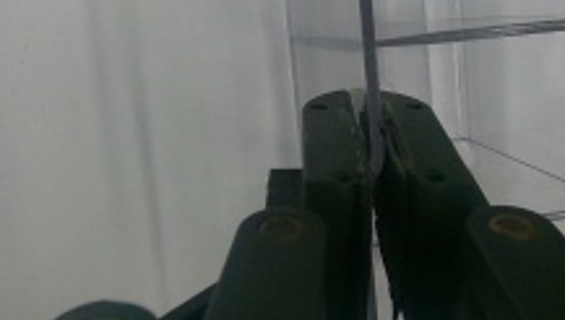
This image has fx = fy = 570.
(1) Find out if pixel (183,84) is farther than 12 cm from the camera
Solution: yes
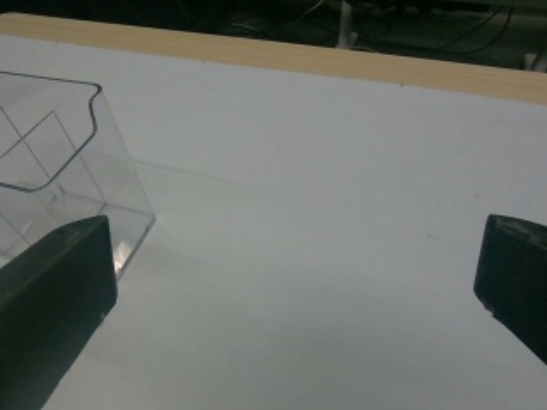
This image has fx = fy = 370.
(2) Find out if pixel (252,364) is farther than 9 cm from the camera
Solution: yes
